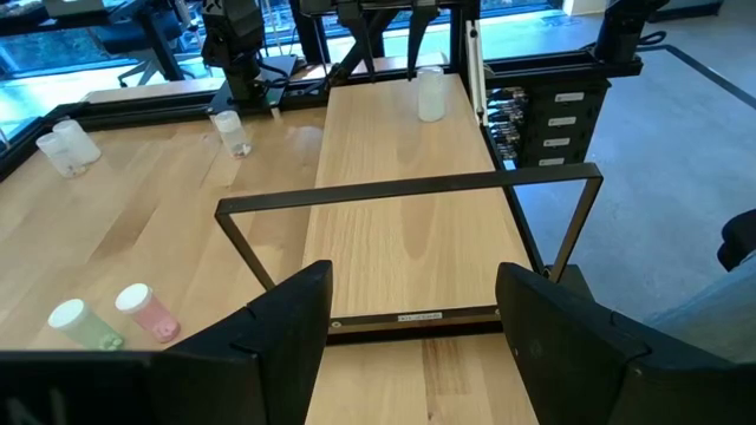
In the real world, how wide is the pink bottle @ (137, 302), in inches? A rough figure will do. 1 in or so.
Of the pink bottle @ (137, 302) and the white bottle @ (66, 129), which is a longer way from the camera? The white bottle lies farther out.
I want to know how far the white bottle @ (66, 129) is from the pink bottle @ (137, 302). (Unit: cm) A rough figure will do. I'd say 42 cm.
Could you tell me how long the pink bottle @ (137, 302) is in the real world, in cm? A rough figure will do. Around 6 cm long.
